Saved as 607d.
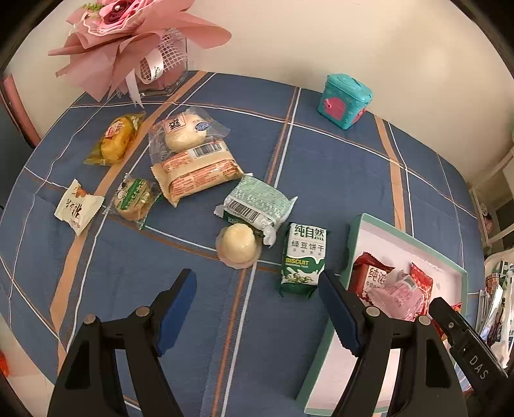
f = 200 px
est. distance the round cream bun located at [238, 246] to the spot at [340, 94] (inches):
12
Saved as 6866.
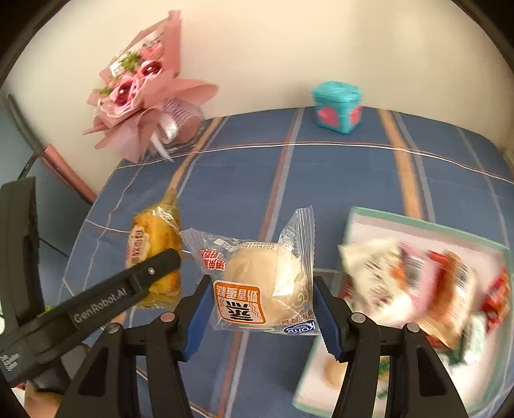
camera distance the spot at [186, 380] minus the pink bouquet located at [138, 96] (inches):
-2
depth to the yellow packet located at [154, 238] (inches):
6
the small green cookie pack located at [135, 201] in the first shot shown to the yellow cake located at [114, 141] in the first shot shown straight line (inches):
4
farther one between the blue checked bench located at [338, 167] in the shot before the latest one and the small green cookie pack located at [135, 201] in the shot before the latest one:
blue checked bench
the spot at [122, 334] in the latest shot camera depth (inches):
2
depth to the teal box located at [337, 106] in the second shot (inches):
11
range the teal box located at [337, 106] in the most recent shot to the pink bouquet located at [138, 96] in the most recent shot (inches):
14
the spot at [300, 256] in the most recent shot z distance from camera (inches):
4
